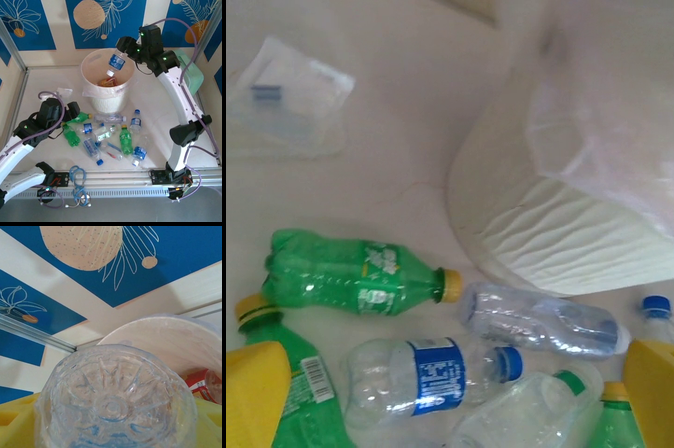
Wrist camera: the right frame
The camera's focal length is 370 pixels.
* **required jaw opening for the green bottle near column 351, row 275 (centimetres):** 6
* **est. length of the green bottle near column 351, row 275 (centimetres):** 16
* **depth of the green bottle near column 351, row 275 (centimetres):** 28
